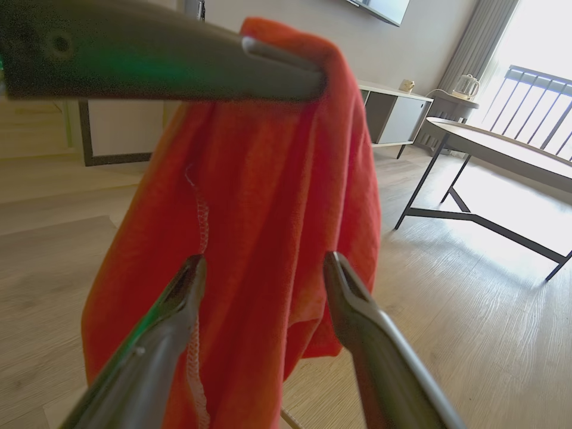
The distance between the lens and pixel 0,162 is 1107 mm.
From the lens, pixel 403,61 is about 2504 mm away.
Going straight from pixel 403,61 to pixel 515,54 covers 1394 mm.
